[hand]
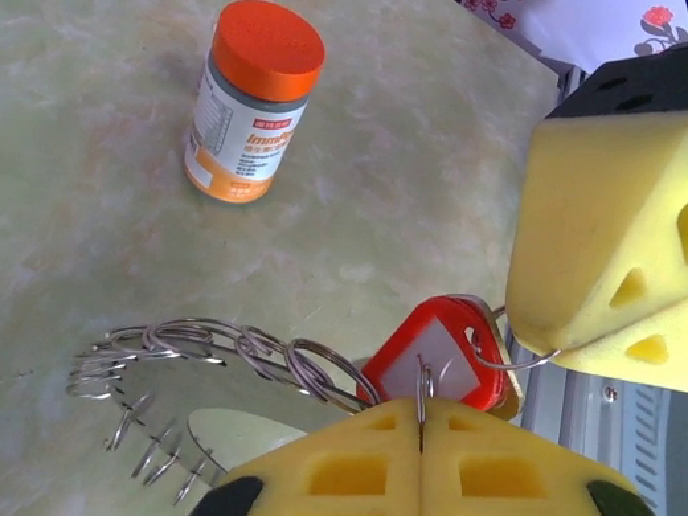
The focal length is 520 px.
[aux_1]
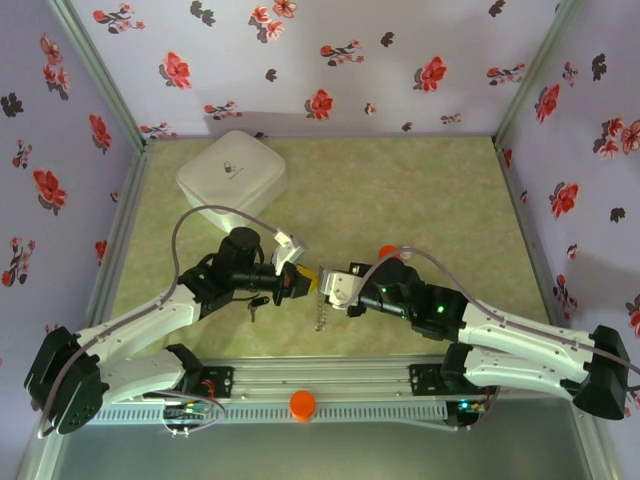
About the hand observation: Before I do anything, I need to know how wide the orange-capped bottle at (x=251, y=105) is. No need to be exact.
About 50 millimetres

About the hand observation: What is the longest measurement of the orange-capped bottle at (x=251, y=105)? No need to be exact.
About 113 millimetres

